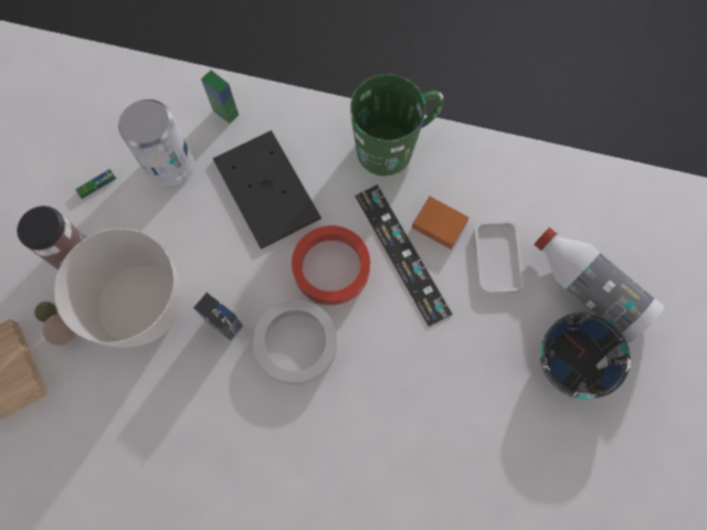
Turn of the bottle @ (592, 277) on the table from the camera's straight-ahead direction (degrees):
44
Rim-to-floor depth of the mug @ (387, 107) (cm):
11.0
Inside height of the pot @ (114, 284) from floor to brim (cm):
9.2
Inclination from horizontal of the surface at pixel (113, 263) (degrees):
75
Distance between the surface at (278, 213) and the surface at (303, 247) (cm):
6.6
